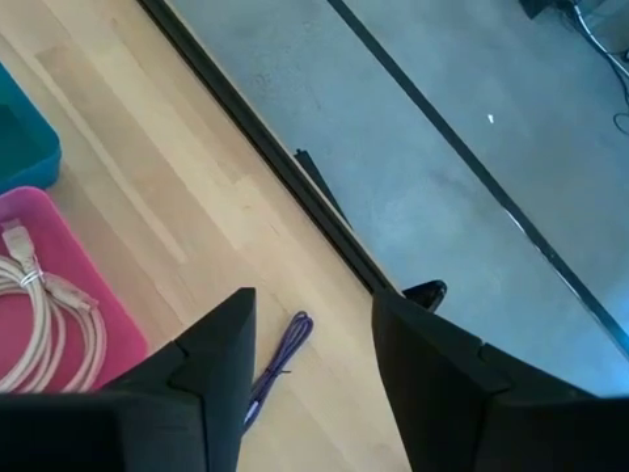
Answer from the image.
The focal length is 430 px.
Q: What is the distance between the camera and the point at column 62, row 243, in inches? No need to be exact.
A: Estimated at 15 inches.
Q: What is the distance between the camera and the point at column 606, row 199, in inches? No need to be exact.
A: Estimated at 85 inches.
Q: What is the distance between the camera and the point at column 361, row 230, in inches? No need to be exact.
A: Estimated at 61 inches.
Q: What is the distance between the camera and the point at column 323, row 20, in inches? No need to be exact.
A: Estimated at 71 inches.
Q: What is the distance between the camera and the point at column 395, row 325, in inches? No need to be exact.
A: Estimated at 4 inches.
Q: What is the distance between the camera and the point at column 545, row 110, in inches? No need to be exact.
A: Estimated at 86 inches.
